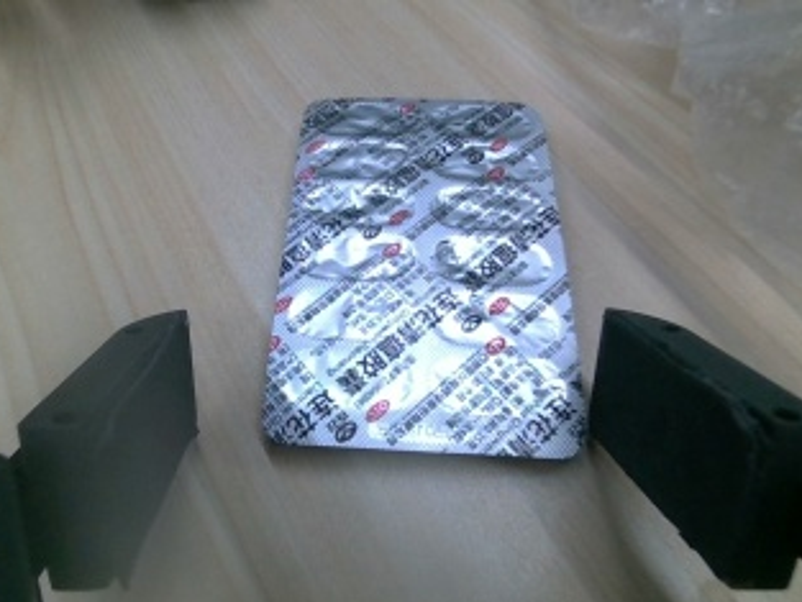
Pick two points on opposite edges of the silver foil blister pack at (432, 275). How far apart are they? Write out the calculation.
Actual span ≈ 6.0 cm
Edges: (282, 268), (568, 282)
Span in pixels = sqrt((568 - 282)^2 + (282 - 268)^2) = 286 px
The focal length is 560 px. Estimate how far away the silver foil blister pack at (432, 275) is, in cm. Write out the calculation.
Depth = focal length * actual span / span in pixels = 560 * 6.0 / 286 = 11.7 cm
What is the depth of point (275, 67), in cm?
15.8
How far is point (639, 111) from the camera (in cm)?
14.4
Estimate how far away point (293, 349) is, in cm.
11.0
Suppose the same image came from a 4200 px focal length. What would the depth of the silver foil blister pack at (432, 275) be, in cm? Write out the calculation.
Depth = focal length * actual span / span in pixels = 4200 * 6.0 / 286 = 88.1 cm
